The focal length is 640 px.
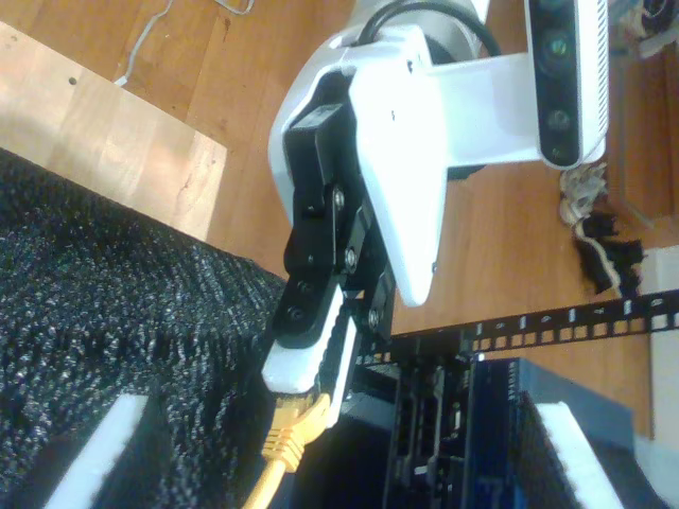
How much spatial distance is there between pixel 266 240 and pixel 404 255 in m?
1.72

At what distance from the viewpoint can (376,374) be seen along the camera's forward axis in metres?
0.68

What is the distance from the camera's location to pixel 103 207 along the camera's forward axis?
21.43 inches

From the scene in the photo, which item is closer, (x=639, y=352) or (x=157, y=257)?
(x=157, y=257)

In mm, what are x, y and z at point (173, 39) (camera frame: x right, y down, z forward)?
(-500, -611, 1870)

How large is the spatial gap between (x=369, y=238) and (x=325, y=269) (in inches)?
1.55

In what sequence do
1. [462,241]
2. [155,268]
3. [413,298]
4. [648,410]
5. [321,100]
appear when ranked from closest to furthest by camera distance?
[321,100] < [413,298] < [155,268] < [462,241] < [648,410]

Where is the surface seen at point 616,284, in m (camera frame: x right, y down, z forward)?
(1.531, 0.185, 3.698)

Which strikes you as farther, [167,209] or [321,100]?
[167,209]

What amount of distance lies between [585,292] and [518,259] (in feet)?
2.22

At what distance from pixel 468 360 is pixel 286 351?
39.8 centimetres

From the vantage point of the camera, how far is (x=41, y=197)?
0.51 m

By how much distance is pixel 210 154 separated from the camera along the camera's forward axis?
77.5cm

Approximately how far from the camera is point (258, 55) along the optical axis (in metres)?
2.10

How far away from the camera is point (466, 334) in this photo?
595 mm

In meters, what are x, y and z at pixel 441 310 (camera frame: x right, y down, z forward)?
(0.370, 0.228, 2.535)

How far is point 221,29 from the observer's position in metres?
2.00

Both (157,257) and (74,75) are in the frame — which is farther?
(74,75)

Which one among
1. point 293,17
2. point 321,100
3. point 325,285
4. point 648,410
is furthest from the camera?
point 648,410

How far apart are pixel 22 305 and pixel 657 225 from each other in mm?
3740

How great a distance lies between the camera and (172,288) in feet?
1.89

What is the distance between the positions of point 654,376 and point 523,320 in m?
3.37

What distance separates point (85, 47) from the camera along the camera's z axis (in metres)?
1.66
